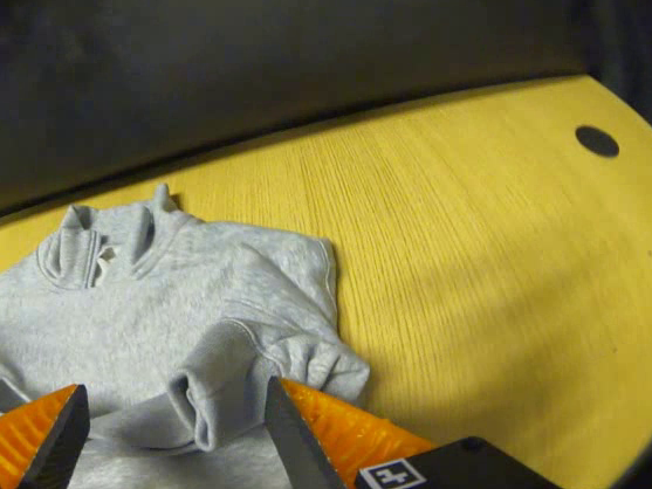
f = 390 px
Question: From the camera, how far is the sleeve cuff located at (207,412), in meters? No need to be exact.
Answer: 0.13 m.

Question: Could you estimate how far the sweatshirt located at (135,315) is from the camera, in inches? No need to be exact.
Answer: 9 in.

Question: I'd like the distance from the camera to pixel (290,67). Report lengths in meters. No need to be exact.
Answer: 0.32 m.

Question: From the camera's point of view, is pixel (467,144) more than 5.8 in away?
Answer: Yes.

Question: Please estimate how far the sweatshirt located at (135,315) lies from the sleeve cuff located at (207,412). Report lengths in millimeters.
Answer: 121 mm.

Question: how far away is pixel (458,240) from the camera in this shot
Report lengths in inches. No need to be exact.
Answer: 10 in.

